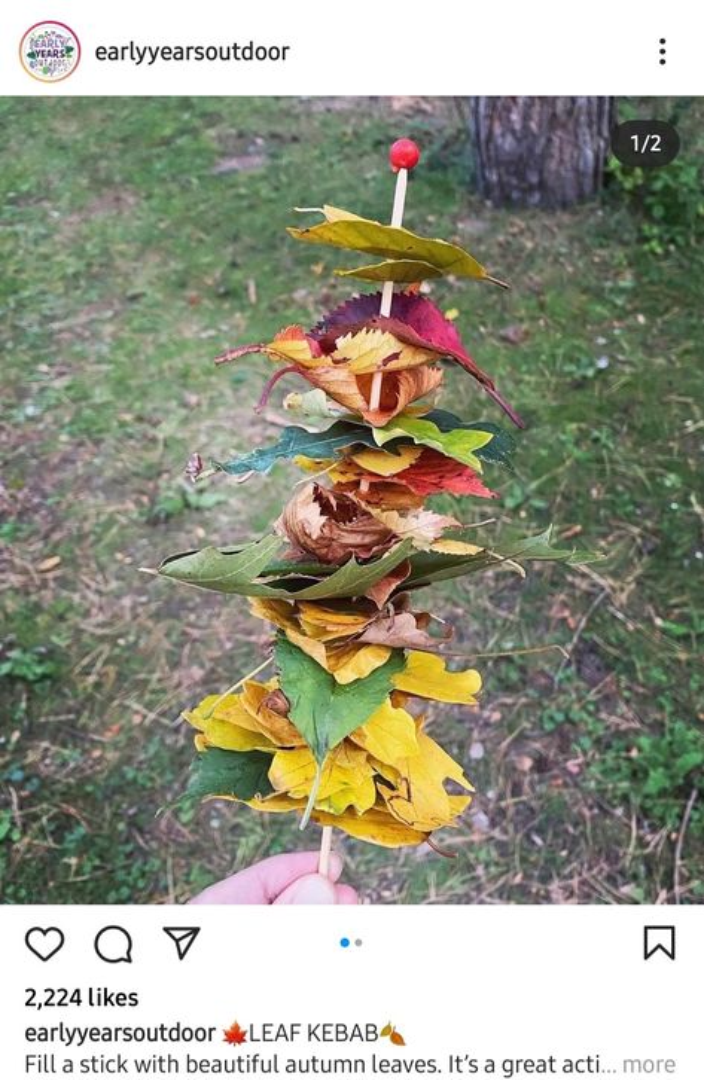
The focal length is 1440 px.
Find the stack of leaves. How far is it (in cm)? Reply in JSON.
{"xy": [356, 560], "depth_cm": 49.5}
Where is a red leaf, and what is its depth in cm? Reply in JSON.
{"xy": [408, 330], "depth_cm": 46.6}
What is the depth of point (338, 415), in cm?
48.3
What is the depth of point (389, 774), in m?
0.514
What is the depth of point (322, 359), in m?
0.469
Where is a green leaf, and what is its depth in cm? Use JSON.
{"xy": [277, 573], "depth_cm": 49.1}
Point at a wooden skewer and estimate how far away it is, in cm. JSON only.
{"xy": [402, 168], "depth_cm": 46.4}
